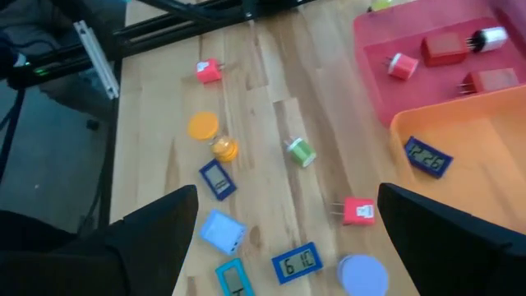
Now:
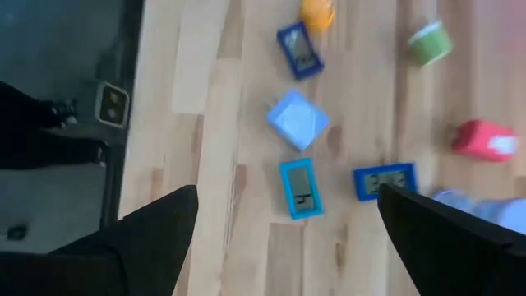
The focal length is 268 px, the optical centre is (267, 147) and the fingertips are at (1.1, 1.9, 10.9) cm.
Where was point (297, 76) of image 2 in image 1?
[219, 197]
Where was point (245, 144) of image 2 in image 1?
[191, 259]
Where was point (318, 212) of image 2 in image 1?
out of view
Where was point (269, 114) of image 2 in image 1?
[200, 232]
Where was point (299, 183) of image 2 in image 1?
[234, 281]
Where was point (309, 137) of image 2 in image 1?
[232, 242]
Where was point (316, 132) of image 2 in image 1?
[238, 236]
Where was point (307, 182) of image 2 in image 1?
[239, 278]
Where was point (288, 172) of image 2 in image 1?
[223, 274]
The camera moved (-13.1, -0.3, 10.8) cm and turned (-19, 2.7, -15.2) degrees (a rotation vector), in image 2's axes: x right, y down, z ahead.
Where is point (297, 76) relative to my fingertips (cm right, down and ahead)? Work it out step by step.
In image 1: (219, 197)
Lens distortion: small
Without the rotation = (219, 197) rotated by (19, -2.7, 15.2) degrees = (206, 92)
Shift in x = 206 - 297 = -91 px
Pixels from centre = 206 - 267 = -61 px
Depth = (focal length * move right - pixels from centre * move ahead) / shift = (268 * (-13.1) - (-61) * 10.8) / (-91) = (-3510.8 - (-658.8)) / (-91) = -2852 / (-91) = 31.3 cm
Right of the camera = (x - centre x) * depth / focal length = (297 - 267) * 31.3 / 268 = 3.5 cm
Down from the camera = (y - centre y) * depth / focal length = (76 - 147) * 31.3 / 268 = -8.3 cm
Offset = (right, down, depth) - fingertips = (3.5, -8.3, 31.3) - (1.1, 1.9, 10.9) = (2.4, -10.2, 20.4) cm
Between the fingers? no
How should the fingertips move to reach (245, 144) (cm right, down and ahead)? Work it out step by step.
In image 1: (191, 259)
Lens distortion: small
Without the rotation = (191, 259) rotated by (19, -2.7, 15.2) degrees = (168, 142)
Shift in x = 168 - 245 = -77 px
Pixels from centre = 168 - 267 = -99 px
Depth = (focal length * move right - pixels from centre * move ahead) / shift = (268 * (-13.1) - (-99) * 10.8) / (-77) = (-3510.8 - (-1069.2)) / (-77) = -2441.6 / (-77) = 31.7 cm
Right of the camera = (x - centre x) * depth / focal length = (245 - 267) * 31.7 / 268 = -2.6 cm
Down from the camera = (y - centre y) * depth / focal length = (144 - 147) * 31.7 / 268 = -0.4 cm
Offset = (right, down, depth) - fingertips = (-2.6, -0.4, 31.7) - (1.1, 1.9, 10.9) = (-3.7, -2.3, 20.8) cm
Between the fingers? no
